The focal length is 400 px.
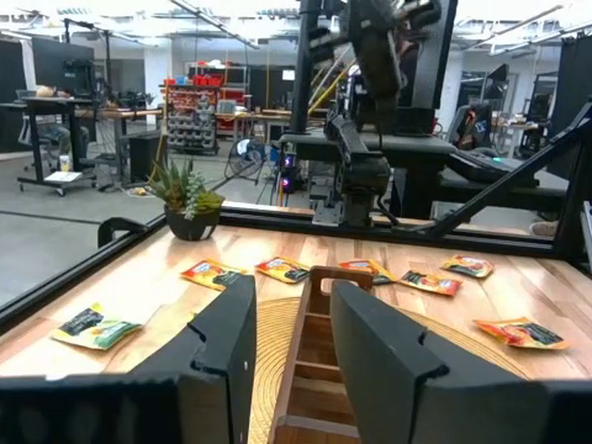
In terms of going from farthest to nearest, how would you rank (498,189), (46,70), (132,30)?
1. (132,30)
2. (46,70)
3. (498,189)

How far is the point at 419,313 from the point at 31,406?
570mm

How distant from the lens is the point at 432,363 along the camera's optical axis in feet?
0.212

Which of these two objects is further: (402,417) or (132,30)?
(132,30)

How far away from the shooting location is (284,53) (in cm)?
418.0

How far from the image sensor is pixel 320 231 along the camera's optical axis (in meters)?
0.834

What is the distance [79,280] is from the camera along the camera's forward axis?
57.4 cm

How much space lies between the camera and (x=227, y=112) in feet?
12.830

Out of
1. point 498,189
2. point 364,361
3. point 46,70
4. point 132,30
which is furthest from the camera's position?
point 132,30

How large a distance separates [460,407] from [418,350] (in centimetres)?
1.7

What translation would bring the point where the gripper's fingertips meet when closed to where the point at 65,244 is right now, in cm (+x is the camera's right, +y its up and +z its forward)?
(-135.3, -11.4, 212.2)

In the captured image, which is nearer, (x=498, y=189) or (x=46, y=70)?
(x=498, y=189)

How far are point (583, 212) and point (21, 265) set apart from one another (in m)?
2.330

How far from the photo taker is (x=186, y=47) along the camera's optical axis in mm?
4254

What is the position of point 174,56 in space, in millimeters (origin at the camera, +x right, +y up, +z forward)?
(-1342, 1828, 4302)

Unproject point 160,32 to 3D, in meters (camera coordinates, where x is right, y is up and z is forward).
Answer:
(-1.461, 2.044, 4.199)

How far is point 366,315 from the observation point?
3.29 inches

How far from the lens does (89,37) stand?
414.2 cm

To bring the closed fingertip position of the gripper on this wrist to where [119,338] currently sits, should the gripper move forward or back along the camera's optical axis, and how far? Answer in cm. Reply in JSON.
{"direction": "forward", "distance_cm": 35.3}

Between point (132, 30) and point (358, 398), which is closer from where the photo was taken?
point (358, 398)

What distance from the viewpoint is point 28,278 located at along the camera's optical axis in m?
1.891

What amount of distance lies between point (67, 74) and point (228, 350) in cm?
452.0

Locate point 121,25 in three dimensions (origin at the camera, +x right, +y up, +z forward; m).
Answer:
(-1.890, 2.131, 4.168)

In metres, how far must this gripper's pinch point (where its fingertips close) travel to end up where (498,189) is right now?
0.746

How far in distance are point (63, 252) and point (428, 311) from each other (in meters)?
2.183

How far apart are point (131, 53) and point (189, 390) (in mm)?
5008

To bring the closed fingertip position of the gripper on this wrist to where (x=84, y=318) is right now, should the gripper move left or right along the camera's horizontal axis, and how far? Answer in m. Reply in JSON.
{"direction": "left", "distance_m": 0.273}
